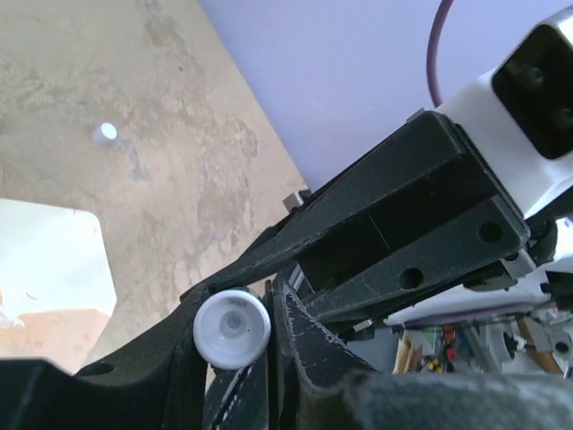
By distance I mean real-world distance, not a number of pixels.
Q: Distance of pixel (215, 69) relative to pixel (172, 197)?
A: 29.0 cm
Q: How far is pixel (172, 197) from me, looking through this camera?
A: 51.5 cm
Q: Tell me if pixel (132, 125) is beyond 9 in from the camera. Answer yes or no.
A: yes
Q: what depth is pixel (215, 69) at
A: 69.1 cm
